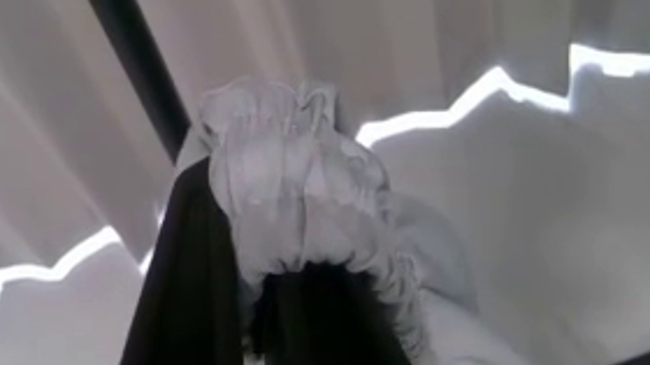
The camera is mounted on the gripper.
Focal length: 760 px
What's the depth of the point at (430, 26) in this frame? About 1.343 meters.
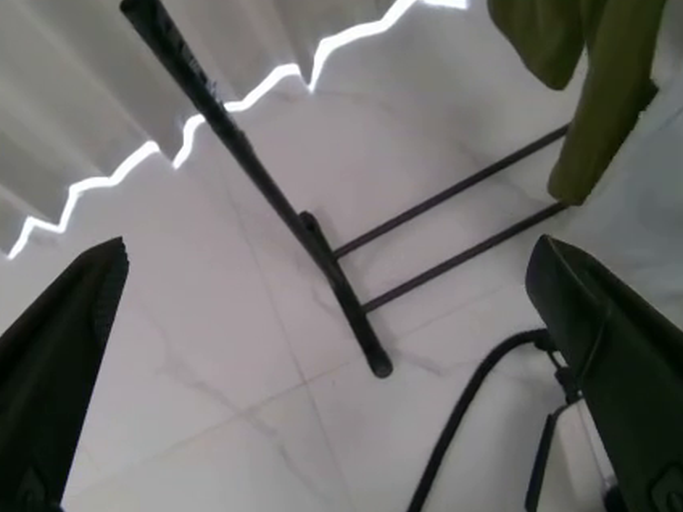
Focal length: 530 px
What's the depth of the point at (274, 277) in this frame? About 1.187 meters.
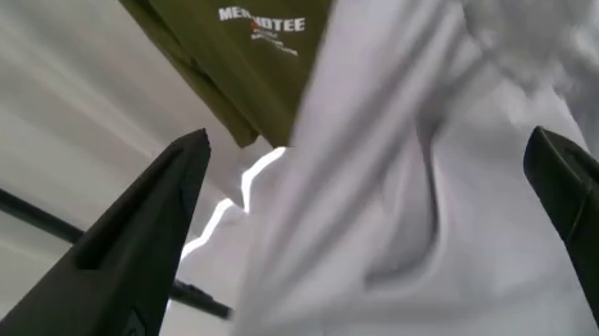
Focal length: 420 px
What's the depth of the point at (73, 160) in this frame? About 1.193 meters.
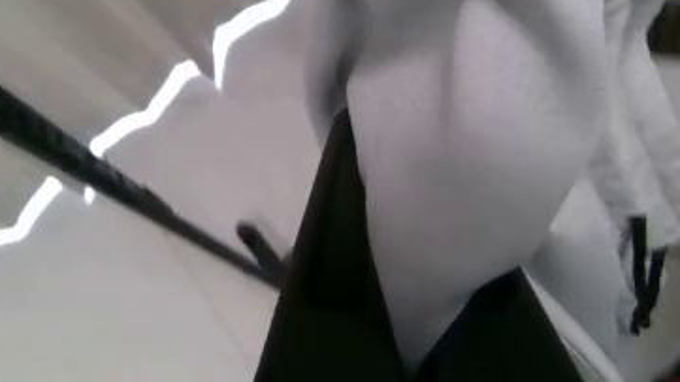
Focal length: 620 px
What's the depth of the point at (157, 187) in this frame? About 1.436 meters.
